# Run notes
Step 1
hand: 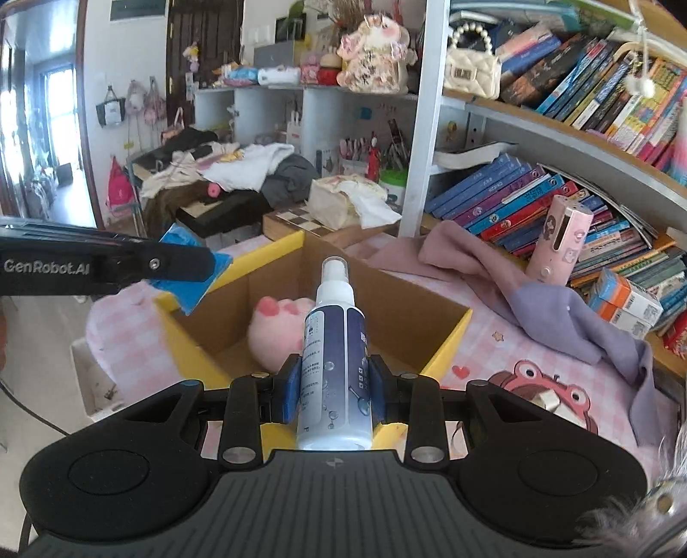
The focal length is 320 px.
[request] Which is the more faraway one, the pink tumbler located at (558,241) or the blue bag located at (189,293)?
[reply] the pink tumbler
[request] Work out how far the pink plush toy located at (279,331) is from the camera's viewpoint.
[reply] 33 cm
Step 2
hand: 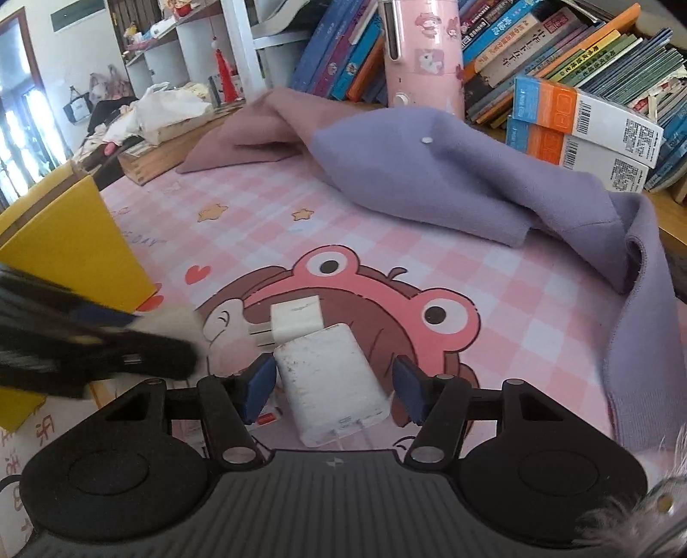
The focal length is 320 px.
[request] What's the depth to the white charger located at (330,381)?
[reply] 14 cm
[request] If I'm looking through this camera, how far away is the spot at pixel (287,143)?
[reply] 39 cm
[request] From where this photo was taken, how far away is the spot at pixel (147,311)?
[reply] 23 cm
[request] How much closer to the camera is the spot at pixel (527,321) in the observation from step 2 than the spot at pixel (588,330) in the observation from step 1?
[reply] 21 cm
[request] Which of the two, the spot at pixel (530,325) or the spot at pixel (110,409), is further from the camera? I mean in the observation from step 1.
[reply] the spot at pixel (110,409)
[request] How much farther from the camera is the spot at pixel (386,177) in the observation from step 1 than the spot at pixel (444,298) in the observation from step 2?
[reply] 55 cm
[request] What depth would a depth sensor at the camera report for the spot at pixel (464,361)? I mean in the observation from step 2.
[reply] 17 cm
